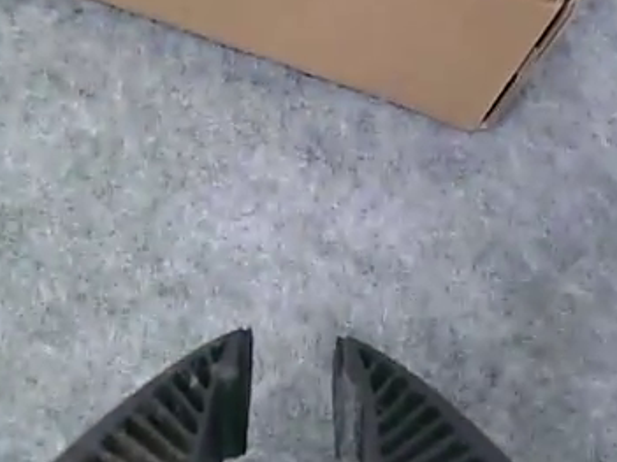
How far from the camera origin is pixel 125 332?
0.17 metres

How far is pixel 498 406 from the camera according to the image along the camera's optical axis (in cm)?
17.1

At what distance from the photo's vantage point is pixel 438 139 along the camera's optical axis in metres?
0.20

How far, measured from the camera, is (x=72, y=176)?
0.593ft

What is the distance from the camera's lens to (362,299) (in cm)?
17.7

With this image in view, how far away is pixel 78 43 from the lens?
19.8 cm

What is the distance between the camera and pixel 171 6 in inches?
7.85

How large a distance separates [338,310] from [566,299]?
0.177 ft

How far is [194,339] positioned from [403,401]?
6.9cm

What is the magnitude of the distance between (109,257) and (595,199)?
0.12 meters

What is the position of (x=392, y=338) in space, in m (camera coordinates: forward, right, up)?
(0.174, 0.019, -0.024)

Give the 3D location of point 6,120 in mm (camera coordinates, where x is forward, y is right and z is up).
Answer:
(186, -69, 25)

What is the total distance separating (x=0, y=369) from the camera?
163 millimetres

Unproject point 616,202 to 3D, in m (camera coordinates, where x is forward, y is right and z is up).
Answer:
(0.193, 0.076, 0.007)

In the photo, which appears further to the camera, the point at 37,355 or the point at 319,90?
the point at 319,90

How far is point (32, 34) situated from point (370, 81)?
0.274 ft

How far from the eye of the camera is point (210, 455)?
4.20 inches

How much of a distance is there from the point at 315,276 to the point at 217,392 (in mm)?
66

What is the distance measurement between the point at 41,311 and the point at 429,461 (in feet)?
0.32

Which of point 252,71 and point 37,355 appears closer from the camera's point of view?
point 37,355
